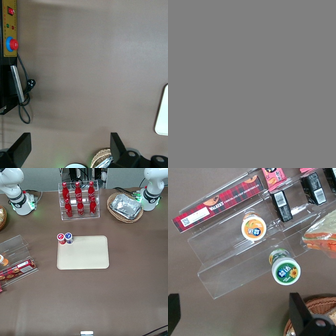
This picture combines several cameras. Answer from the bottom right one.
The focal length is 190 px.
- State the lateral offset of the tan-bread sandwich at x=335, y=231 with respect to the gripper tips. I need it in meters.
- In the left-right direction, the tan-bread sandwich at x=335, y=231 is displaced from the claw by 0.167 m to the right.
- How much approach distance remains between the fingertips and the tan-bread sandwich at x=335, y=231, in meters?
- In the pointing direction, the distance still to close between the jaws and the tan-bread sandwich at x=335, y=231 is 0.187 m.
